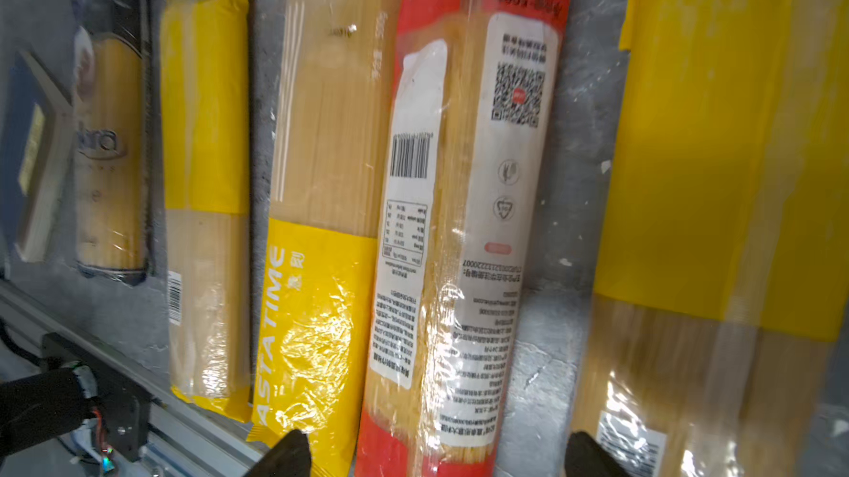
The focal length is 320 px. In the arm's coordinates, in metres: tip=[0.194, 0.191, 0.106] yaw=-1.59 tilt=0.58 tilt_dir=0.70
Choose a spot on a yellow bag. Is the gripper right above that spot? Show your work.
Yellow bag: at (205, 21)
Where the gripper would land: (492, 363)
Gap right in the image ≈ -0.193 m
Gap up in the image ≈ 0.195 m
Image right, in the arm's axes = (cos(yaw), sin(yaw)) = (cos(-1.59), sin(-1.59)) = (-0.019, -1.000)
Image up, in the arm's axes = (-sin(yaw), cos(yaw)) = (1.000, -0.019)
Move = gap right * image right + gap up * image up = -0.193 * (-0.019, -1.000) + 0.195 * (1.000, -0.019) = (0.199, 0.189) m
New position = tip + move = (0.194, 0.191) + (0.199, 0.189) = (0.393, 0.380) m
Distance to move = sqrt(0.199^2 + 0.189^2) = 0.274 m
Lined up (within 0.02 m)? 0.274 >= 0.02, so no
